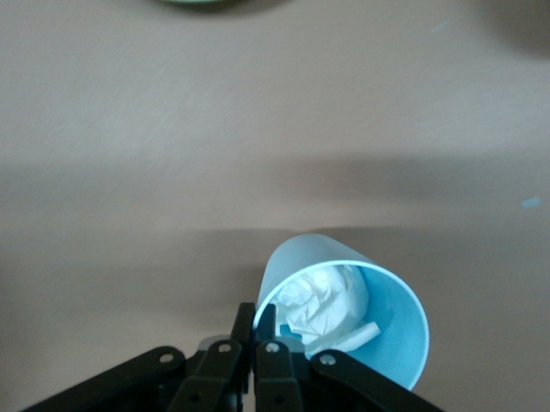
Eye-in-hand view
**Question:** nearer the camera? the spot at (10, 164) or the spot at (374, 379)
**Answer:** The spot at (374, 379).

**Question:** nearer the camera? the spot at (363, 281) or the spot at (306, 375)
**Answer:** The spot at (306, 375).

**Question:** What is the distance between the camera and the spot at (437, 245)?
**Answer:** About 0.23 meters.

**Question:** The spot at (437, 245) to the spot at (10, 164), how far?
**Answer:** About 0.30 meters.

**Question:** How far does the camera sit from the spot at (37, 160)?
**Answer:** About 0.23 meters.

